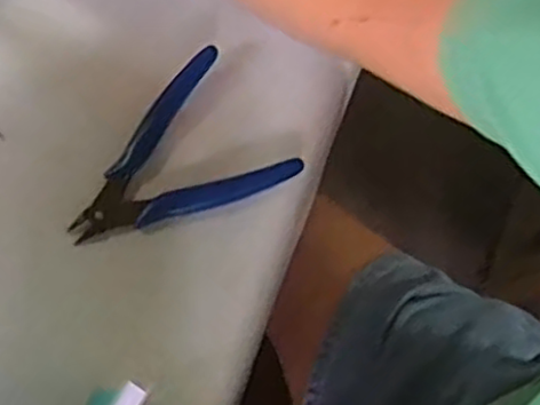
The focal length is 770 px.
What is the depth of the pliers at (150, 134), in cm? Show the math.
Opposite edges: (67, 231), (302, 161)
Real size parallel to the image plane ≈ 13.2 cm
Size in the image = √((302 - 67)² + (231 - 161)²) = 245 px
Depth = focal length × real size / size in the image = 770 × 13.2 / 245 = 41.5 cm
